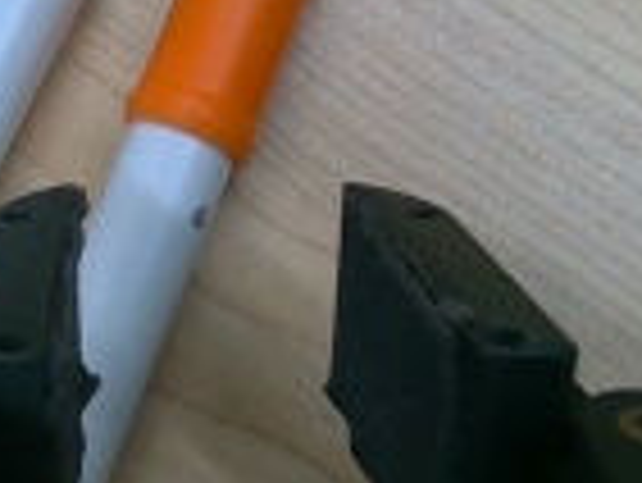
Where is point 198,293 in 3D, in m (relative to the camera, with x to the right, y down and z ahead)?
(-0.017, 0.007, 0.132)

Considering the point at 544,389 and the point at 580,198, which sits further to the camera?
the point at 580,198

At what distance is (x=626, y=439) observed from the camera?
0.241ft

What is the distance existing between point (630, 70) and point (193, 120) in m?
0.062

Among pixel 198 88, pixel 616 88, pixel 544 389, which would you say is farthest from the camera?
pixel 616 88

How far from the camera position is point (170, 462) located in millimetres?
128

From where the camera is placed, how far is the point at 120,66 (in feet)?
0.444

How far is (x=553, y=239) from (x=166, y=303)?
2.06 inches

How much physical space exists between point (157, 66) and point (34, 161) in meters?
0.024

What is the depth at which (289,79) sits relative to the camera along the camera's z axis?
0.138 meters

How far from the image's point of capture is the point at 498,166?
0.457 ft

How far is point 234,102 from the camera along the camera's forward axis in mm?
123

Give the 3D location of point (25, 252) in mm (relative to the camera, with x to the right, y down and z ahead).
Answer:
(-26, 1, 83)

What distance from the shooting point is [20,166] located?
5.19 inches

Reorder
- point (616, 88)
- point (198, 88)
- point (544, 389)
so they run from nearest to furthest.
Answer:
point (544, 389) < point (198, 88) < point (616, 88)

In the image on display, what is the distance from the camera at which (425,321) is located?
0.080m

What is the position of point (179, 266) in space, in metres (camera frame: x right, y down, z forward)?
(-0.018, 0.003, 0.122)

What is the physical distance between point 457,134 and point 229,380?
0.148ft

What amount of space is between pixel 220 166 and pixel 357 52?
1.15 inches

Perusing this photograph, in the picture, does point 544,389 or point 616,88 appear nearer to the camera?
point 544,389

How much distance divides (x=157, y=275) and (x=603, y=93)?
66 mm

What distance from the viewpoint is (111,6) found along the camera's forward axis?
13.7cm
